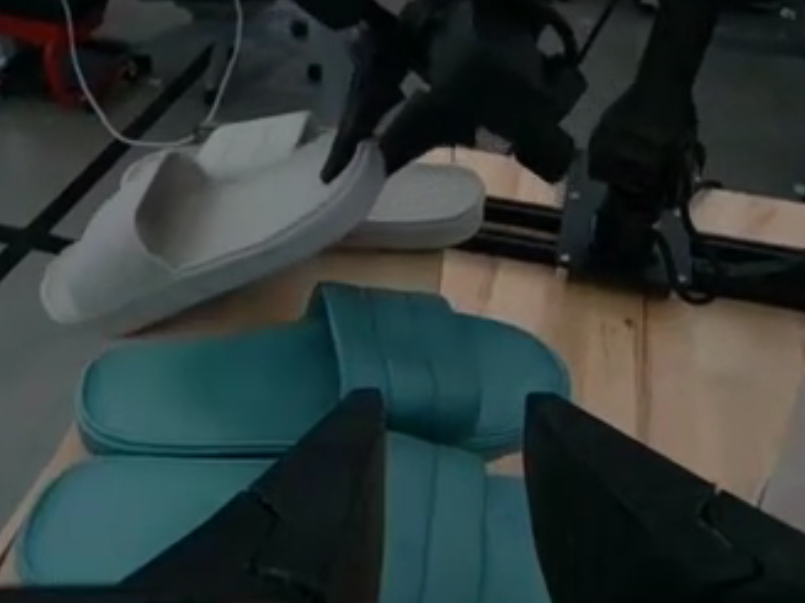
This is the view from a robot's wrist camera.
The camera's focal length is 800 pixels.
- Scanning this photo from top to bottom, which do you reach first, the teal slide @ (210, 397) or the light grey slide @ (193, 232)?
- The light grey slide
- If I widen the canvas only on the side where the teal slide @ (210, 397) lies relative to the gripper, do I extend the left or right edge?
- Left
